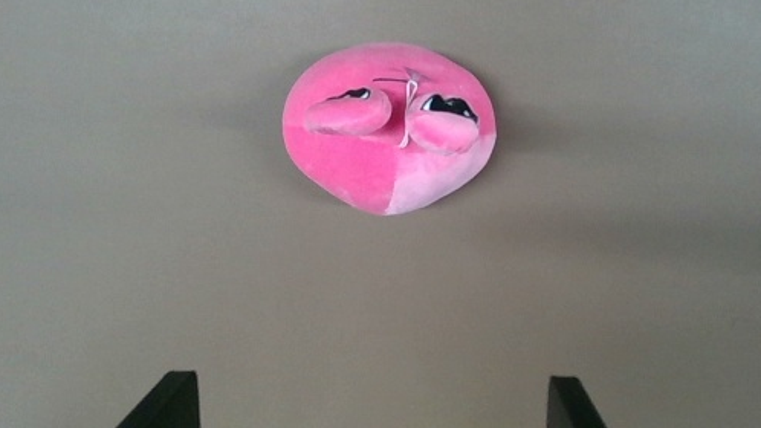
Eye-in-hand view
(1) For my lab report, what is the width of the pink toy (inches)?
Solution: About 7.0 inches.
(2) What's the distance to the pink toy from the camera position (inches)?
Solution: About 16.5 inches.
